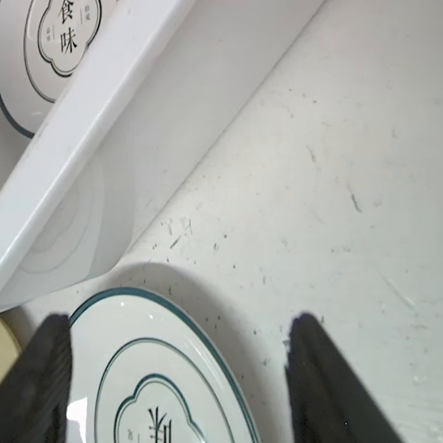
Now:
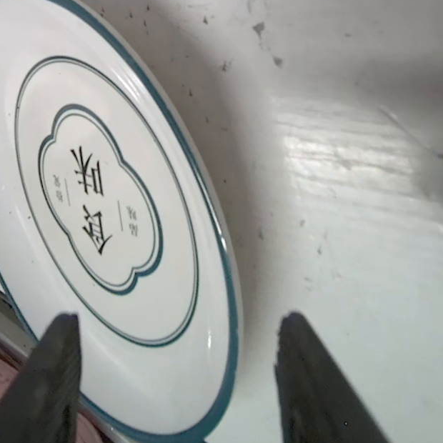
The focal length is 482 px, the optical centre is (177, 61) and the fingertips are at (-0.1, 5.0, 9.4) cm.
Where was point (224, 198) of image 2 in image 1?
out of view
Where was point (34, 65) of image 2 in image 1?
[127, 343]
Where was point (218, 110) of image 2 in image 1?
[259, 390]
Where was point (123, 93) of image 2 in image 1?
[198, 370]
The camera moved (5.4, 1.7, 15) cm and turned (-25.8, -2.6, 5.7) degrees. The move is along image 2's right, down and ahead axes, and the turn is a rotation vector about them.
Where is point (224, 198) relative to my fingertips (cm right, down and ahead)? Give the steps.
Match in image 1: out of view, so can't triangulate
Depth by eye ≈ 15.5 cm
Right of the camera ≈ 1.5 cm
Down from the camera ≈ 4.1 cm
From the fingertips = (right, down, depth) − fingertips = (1.5, 4.1, 15.5) − (-0.1, 5.0, 9.4) = (1.6, -0.9, 6.1) cm
If I closed now, would that point be between the fingertips? no
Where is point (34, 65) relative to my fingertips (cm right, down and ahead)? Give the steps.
Match in image 1: (127, 343)
Lens distortion: small
With the camera's turn undone = (127, 343) rotated by (25.8, 2.6, -5.7) degrees = (169, 101)
Disparity in x = 169 − 34 = 135 px
Pixels from centre = 169 − 177 = -8 px
Depth = (focal length × move right − pixels from centre × move ahead) ÷ disparity = (482 × 5.4 − (-8) × 15) ÷ 135 = (2602.8 − (-120)) ÷ 135 = 2722.8 ÷ 135 = 20.2 cm
Right of the camera = (x − centre x) × depth ÷ focal length = (34 − 177) × 20.2 ÷ 482 = -6.0 cm
Down from the camera = (y − centre y) × depth ÷ focal length = (65 − 61) × 20.2 ÷ 482 = 0.2 cm
From the fingertips = (right, down, depth) − fingertips = (-6.0, 0.2, 20.2) − (-0.1, 5.0, 9.4) = (-5.9, -4.8, 10.8) cm
If I closed now, would that point be between the fingertips? no
